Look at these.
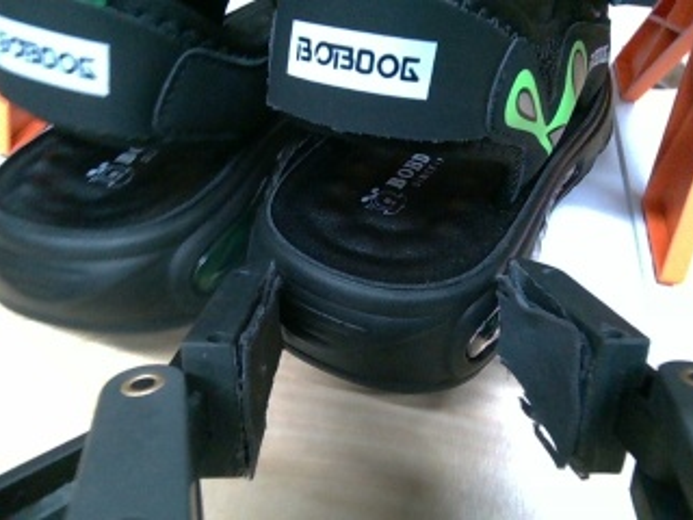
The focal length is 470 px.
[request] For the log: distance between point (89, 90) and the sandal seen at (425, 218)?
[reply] about 72 millimeters
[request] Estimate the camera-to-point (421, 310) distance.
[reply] about 87 millimeters
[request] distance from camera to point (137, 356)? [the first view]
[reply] about 139 millimeters
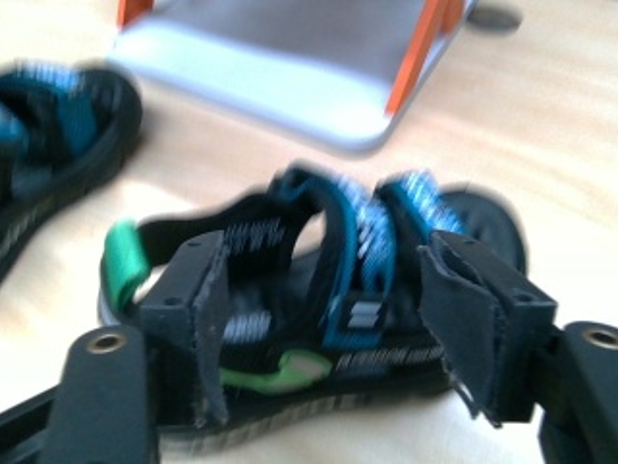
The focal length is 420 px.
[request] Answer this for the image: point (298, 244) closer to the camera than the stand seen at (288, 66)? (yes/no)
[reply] yes
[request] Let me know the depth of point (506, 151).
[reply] about 271 millimeters
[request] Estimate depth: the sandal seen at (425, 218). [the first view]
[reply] about 105 millimeters
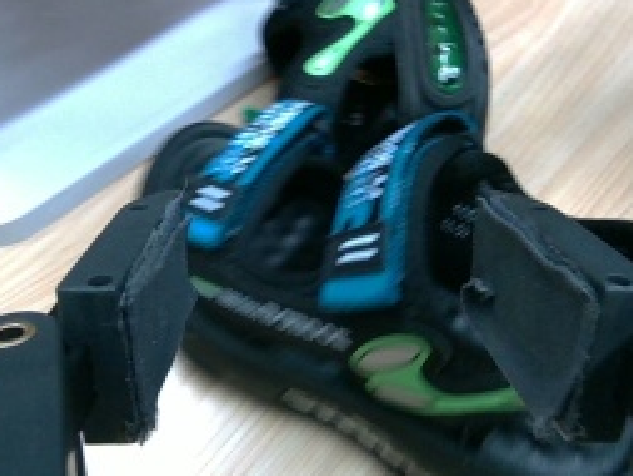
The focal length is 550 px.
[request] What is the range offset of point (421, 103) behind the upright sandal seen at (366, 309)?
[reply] about 68 millimeters
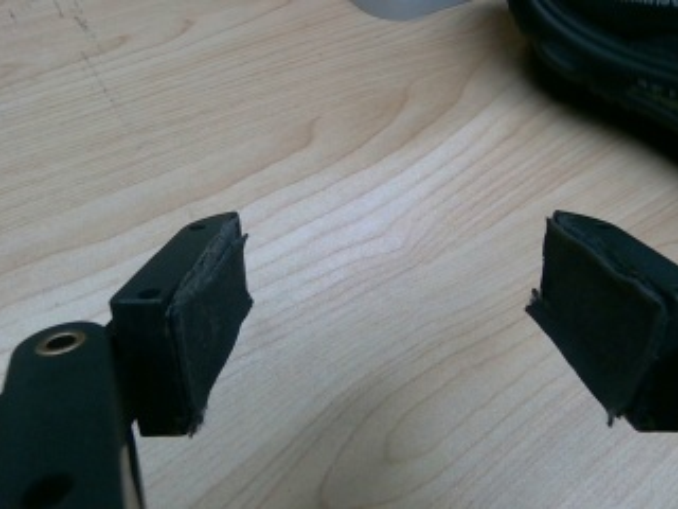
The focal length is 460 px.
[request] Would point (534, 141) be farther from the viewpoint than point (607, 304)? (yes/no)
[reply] yes
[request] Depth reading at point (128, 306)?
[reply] about 71 millimeters
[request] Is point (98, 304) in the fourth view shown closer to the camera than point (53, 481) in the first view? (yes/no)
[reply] no
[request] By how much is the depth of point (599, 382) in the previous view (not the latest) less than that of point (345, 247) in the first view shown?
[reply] 22 millimeters
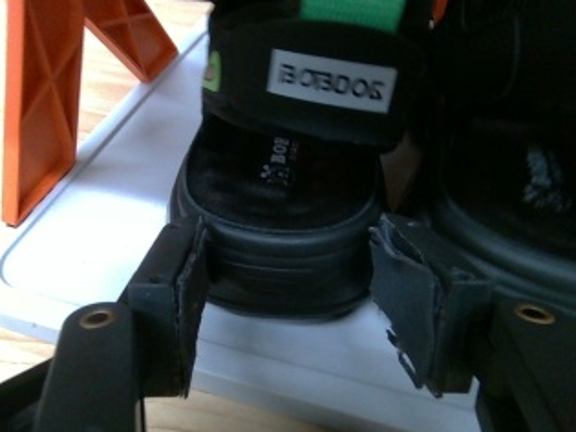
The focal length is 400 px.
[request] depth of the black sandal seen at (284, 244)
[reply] about 110 millimeters
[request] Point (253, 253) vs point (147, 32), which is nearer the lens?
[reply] point (253, 253)
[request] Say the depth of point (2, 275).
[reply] about 127 millimeters
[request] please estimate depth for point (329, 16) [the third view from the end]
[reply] about 229 millimeters
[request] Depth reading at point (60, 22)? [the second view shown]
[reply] about 370 millimeters
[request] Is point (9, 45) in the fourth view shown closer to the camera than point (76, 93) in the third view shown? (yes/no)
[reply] yes
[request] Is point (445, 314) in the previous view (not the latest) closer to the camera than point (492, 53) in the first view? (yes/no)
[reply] no
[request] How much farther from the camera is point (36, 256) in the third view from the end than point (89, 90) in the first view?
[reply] 125 millimeters
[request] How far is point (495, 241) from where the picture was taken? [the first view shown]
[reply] about 98 millimeters
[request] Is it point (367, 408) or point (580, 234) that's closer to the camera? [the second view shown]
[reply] point (367, 408)
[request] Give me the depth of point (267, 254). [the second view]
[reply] about 174 millimeters
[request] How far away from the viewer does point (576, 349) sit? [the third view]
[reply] about 74 millimeters
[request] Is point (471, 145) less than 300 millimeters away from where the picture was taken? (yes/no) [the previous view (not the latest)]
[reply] yes
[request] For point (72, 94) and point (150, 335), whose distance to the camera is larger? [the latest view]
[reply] point (72, 94)
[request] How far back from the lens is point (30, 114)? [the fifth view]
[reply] about 134 millimeters
